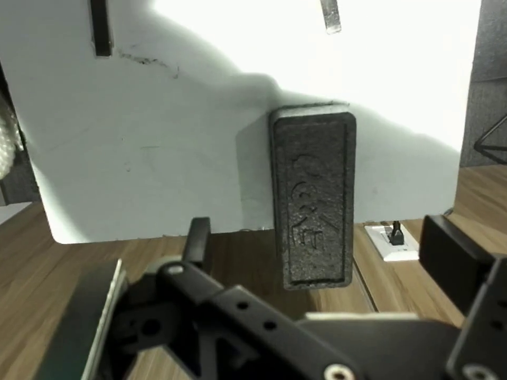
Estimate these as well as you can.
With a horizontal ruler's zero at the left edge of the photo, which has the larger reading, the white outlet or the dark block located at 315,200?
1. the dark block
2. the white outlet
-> 2
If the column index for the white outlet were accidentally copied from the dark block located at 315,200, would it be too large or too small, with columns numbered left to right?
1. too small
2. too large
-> 1
